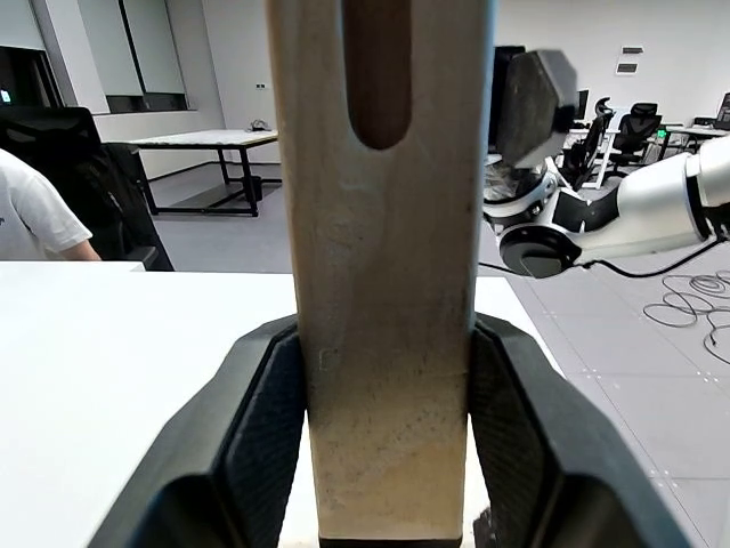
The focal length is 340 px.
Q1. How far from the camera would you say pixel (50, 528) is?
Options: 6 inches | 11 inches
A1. 11 inches

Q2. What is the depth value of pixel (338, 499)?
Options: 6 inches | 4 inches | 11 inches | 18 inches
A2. 4 inches

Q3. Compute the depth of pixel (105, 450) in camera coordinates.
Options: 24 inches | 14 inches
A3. 14 inches

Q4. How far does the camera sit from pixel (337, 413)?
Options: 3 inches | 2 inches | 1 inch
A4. 3 inches

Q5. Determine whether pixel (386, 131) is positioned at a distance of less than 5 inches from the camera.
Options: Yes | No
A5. Yes

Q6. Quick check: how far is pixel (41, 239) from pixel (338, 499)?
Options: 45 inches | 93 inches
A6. 45 inches

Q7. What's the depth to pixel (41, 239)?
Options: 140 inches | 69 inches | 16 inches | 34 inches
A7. 34 inches

